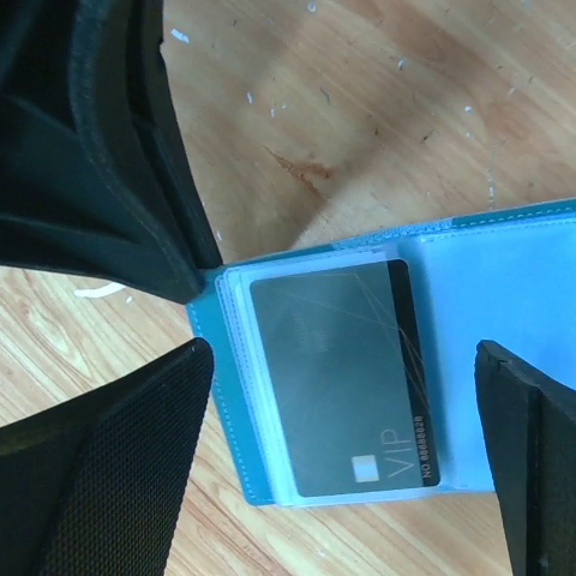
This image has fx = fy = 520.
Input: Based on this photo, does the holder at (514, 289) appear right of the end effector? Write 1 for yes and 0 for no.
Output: 1
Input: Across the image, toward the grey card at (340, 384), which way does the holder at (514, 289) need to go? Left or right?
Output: left
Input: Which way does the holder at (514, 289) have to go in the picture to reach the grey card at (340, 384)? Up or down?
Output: down
